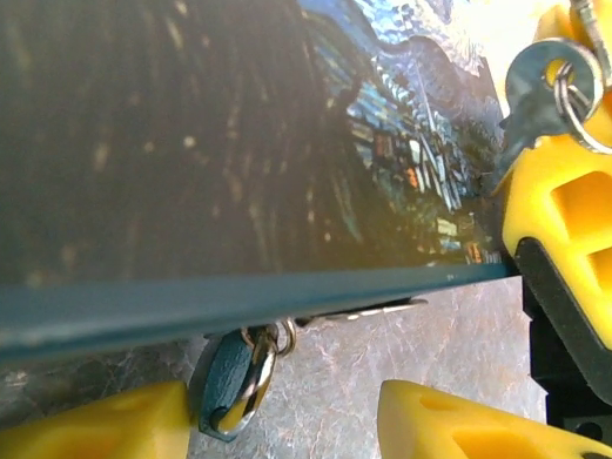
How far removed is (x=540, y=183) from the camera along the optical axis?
0.080 metres

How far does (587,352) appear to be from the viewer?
89 mm

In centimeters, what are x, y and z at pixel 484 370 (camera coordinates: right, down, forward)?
(11.3, 8.9, 29.8)

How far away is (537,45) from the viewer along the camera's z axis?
0.237 feet

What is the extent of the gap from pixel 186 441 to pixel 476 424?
0.056 m

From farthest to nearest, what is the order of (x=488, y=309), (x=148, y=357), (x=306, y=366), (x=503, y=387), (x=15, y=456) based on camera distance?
(x=488, y=309)
(x=503, y=387)
(x=306, y=366)
(x=148, y=357)
(x=15, y=456)

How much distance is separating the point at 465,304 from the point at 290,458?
20.0 cm

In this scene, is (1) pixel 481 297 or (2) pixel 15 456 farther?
(1) pixel 481 297

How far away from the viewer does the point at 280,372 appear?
0.466ft

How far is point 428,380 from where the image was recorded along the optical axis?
0.227 m

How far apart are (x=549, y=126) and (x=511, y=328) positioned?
0.344m

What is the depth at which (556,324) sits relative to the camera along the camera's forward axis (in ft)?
0.298

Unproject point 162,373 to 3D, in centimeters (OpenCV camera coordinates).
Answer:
(-3.4, 3.5, 10.8)

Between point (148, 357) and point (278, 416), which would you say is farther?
point (278, 416)

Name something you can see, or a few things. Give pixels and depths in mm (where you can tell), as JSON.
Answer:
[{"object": "small silvery key", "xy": [536, 82], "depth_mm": 74}, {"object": "grey table", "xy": [354, 349], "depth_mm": 180}, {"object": "tiny blue padlock", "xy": [222, 386], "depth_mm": 96}, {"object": "swirl-painted box", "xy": [143, 125]}]

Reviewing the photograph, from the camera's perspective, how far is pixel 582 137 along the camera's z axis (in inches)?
2.76

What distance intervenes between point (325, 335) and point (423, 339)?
0.086 m

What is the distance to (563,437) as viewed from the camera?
70 millimetres
